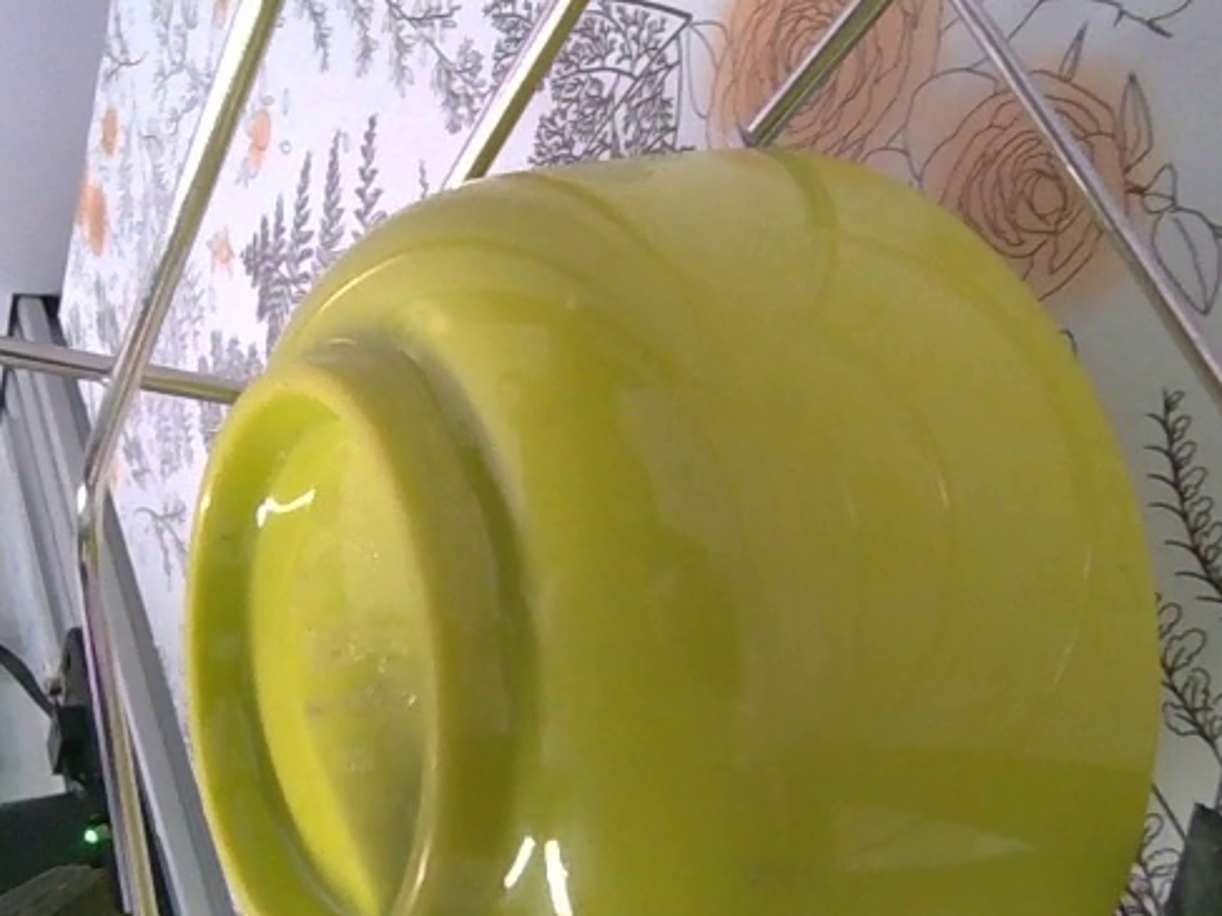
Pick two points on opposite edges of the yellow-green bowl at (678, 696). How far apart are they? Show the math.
Physical size ≈ 9.1 cm
Opposite edges: (190, 663), (1152, 624)
Apparent size = sqrt((1152 - 190)^2 + (663 - 624)^2) = 963 px
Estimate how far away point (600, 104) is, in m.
0.19
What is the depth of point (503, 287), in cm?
8.3
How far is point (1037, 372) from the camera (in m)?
0.09
